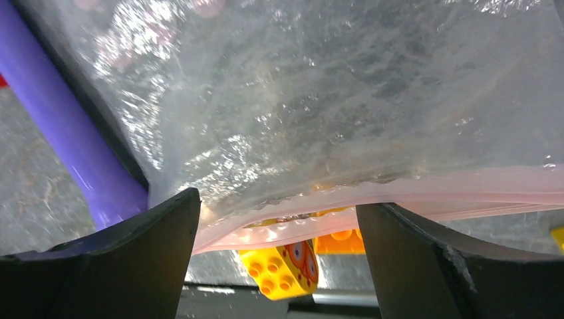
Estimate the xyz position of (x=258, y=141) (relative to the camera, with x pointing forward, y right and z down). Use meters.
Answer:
(0.201, -0.015, -0.013)

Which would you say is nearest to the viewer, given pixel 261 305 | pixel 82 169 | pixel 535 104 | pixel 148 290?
pixel 148 290

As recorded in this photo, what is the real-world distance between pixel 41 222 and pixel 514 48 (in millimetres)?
459

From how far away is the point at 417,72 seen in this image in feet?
0.505

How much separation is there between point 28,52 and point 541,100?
32.5 cm

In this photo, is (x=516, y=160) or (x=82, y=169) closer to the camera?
(x=516, y=160)

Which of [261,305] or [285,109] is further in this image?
[261,305]

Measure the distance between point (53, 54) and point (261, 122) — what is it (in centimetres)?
18.3

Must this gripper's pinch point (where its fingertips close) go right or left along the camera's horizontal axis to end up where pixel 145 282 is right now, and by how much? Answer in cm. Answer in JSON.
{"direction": "left", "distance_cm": 4.1}

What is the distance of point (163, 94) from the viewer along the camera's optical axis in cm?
21.1

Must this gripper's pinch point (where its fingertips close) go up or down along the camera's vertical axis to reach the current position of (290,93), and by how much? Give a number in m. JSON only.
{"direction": "up", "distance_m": 0.059}

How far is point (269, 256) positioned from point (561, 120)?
0.573 ft

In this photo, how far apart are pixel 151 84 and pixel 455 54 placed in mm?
195

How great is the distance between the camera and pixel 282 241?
0.181 m

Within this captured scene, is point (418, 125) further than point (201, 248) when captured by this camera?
No

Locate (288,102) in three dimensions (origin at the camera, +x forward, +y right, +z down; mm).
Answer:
(183, 5, -37)

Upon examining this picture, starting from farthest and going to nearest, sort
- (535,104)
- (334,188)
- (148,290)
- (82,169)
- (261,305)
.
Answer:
(261,305)
(82,169)
(334,188)
(535,104)
(148,290)

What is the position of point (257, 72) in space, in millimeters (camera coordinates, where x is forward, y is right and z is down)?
(182, -14, -56)

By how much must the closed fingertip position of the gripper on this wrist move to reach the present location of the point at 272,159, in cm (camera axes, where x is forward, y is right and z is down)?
(5.4, -0.4, -1.7)

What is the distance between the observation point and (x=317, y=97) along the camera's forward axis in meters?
0.176

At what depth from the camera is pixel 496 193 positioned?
0.159 meters

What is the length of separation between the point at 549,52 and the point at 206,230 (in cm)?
22.4

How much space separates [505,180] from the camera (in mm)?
159

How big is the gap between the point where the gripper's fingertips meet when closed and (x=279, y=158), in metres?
0.055

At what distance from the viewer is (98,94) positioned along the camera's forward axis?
23.0 cm

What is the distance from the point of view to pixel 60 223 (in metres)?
0.324

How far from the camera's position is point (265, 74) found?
0.594 feet
